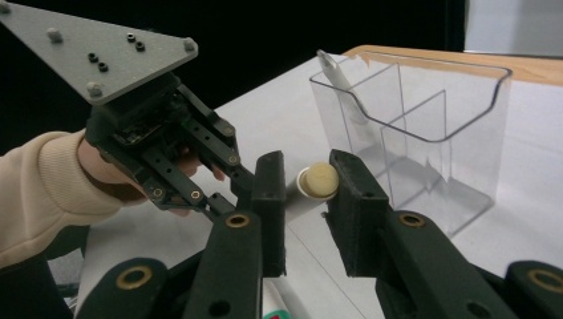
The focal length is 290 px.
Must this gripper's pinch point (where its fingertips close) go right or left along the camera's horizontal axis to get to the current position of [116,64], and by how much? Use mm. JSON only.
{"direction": "left", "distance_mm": 95}

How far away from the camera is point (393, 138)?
7.07 inches

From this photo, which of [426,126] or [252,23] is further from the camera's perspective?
[252,23]

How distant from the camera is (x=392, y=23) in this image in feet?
4.406

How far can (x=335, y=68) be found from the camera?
199mm

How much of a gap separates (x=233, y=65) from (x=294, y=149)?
0.826 meters

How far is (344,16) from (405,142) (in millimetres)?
1238

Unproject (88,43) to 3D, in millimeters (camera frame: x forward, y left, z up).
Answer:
(149, 100, 60)

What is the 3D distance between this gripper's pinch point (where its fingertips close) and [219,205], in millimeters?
76

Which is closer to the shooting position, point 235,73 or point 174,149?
point 174,149

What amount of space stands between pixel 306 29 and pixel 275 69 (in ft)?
0.677

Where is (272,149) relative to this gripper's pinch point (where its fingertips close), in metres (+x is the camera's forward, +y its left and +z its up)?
(0.260, 0.019, 0.019)

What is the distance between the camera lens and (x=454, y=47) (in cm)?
165.6

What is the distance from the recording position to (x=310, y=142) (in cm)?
35.6

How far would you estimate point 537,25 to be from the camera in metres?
1.312

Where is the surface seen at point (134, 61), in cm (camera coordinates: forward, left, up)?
(15.2, 7.8, 5.2)

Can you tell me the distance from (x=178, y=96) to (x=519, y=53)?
1.816m

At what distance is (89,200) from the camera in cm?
25.0

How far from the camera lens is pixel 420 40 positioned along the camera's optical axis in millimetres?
1268

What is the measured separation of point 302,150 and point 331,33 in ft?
3.437

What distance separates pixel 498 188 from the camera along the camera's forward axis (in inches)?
8.53

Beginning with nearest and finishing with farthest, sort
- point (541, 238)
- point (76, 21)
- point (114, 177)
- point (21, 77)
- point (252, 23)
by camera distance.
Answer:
point (76, 21), point (541, 238), point (114, 177), point (21, 77), point (252, 23)

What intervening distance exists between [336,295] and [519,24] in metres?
1.759

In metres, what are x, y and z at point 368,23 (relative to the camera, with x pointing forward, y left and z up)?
(1.311, -0.399, 0.618)

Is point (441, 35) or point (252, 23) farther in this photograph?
point (441, 35)

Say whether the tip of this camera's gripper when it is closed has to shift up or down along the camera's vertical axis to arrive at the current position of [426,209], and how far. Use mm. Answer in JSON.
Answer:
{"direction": "down", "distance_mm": 27}

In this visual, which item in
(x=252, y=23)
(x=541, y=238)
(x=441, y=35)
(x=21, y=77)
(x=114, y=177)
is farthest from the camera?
(x=441, y=35)
